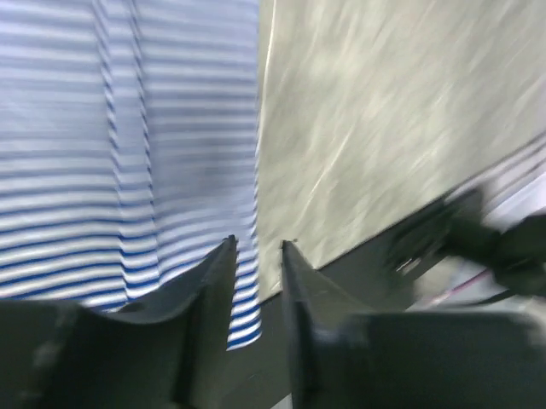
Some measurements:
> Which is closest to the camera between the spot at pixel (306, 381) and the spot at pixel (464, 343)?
The spot at pixel (464, 343).
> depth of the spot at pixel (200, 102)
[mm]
212 mm.
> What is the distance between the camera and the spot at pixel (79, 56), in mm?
171 mm.
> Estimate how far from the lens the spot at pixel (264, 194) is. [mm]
258 mm.
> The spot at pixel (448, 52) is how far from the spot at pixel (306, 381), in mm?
374 mm.
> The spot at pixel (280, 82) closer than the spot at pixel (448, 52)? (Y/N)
Y.
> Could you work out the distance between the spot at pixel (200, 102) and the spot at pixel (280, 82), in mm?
62 mm.
